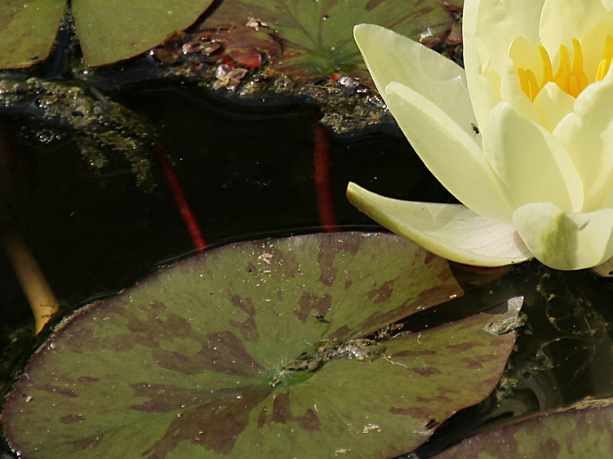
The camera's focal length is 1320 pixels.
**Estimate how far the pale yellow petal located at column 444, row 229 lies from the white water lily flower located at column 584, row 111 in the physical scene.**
Approx. 5.0cm.

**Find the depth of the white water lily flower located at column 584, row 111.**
Approx. 28.3cm.

